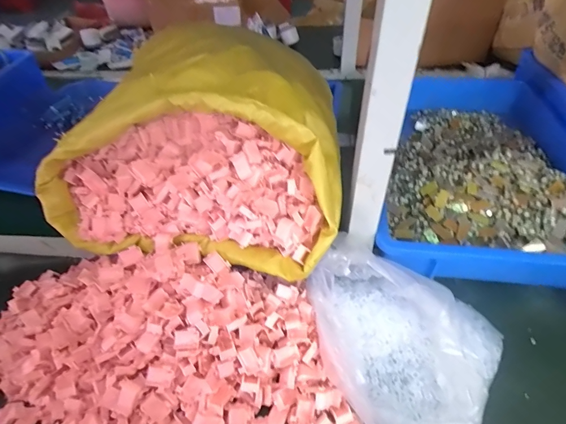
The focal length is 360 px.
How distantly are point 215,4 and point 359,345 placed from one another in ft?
3.56

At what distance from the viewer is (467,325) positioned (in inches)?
19.18

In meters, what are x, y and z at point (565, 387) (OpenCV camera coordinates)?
(0.447, 0.278, 0.576)

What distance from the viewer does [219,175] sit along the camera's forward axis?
1.552 ft

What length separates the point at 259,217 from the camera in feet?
1.54

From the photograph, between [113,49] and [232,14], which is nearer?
[232,14]

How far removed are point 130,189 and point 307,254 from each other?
25.8 cm

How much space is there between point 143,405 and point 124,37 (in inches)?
51.77

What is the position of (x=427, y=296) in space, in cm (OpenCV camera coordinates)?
(17.1, 10.0, 43.0)

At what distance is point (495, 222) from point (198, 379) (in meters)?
0.49

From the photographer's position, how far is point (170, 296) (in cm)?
48.5

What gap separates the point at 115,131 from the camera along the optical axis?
1.514ft

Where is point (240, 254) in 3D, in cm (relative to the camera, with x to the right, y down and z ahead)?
(-5.7, 5.7, 48.3)

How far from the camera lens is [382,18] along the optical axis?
0.32m

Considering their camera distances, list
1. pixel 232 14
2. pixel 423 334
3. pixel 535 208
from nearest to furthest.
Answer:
pixel 423 334 < pixel 535 208 < pixel 232 14

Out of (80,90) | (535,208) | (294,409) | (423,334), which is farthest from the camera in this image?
(80,90)

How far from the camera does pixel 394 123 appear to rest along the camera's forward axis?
1.307 feet

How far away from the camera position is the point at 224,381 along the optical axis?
43.7 centimetres

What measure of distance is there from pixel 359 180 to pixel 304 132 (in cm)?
9.2

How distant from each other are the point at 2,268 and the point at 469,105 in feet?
3.40

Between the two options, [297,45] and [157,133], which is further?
[297,45]

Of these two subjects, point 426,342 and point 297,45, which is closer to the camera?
point 426,342

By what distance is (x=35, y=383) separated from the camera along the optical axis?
0.44 meters
